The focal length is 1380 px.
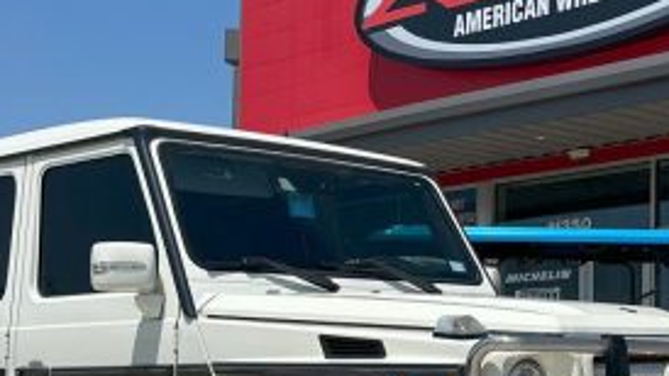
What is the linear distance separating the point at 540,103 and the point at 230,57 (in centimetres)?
1094

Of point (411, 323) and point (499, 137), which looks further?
point (499, 137)

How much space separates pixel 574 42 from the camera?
16.3m

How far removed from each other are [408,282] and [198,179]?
966 mm

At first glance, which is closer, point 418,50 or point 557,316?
point 557,316

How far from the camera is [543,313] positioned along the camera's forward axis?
15.3ft

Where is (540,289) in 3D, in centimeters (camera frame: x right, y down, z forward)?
(260, 128, 1731)

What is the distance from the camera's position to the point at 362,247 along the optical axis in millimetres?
5882

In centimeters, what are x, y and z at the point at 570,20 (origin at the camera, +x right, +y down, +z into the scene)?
(279, -198, 1649)

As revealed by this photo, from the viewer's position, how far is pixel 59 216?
606 centimetres

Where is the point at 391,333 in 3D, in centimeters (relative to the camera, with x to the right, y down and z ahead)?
(19, 48, 455)

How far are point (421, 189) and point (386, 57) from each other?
12.1 metres

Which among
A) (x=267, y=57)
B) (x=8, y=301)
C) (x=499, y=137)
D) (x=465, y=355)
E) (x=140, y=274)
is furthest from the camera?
(x=267, y=57)

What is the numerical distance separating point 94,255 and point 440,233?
1.78 meters

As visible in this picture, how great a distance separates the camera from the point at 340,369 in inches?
182

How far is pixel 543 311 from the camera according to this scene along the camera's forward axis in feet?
15.5

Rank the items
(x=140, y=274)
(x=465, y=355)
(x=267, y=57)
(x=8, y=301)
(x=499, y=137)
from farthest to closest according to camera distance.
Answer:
(x=267, y=57) → (x=499, y=137) → (x=8, y=301) → (x=140, y=274) → (x=465, y=355)

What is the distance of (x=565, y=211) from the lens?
17095 mm

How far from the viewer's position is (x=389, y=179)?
6390mm

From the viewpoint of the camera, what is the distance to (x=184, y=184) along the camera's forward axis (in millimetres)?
5630

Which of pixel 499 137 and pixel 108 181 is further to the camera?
pixel 499 137

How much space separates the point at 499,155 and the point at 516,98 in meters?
2.35

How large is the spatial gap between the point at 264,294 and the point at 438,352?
965mm
